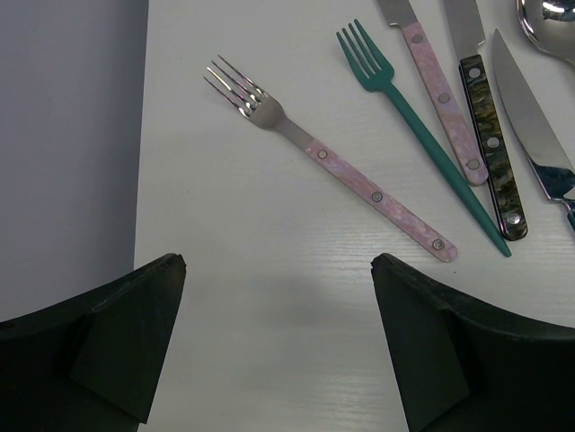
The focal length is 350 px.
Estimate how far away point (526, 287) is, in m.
0.19
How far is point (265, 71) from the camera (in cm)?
26.8
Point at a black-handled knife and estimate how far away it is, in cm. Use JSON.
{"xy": [468, 35], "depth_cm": 22.1}
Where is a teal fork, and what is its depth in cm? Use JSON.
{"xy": [372, 69], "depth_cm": 23.9}
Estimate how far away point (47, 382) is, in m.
0.07
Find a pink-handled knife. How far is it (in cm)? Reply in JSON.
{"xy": [464, 144], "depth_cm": 20.9}
